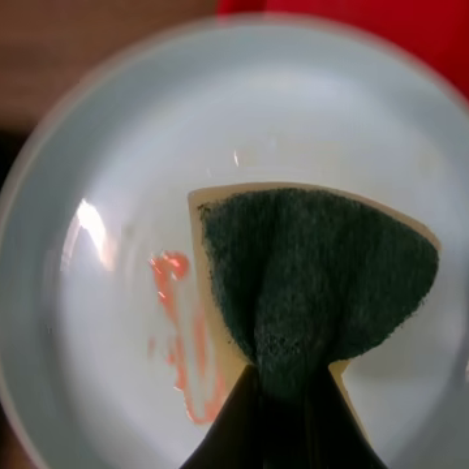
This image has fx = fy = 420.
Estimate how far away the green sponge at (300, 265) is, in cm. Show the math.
True size: about 4.6 cm
Endpoints: (225, 323), (377, 208)
Size in pixels = sqrt((377 - 225)^2 + (323 - 208)^2) = 191 px
Distance = focal length * true size / size in pixels = 420 * 4.6 / 191 = 10.1 cm
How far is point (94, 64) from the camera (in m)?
0.213
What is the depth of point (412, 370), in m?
0.169
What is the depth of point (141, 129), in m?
0.178
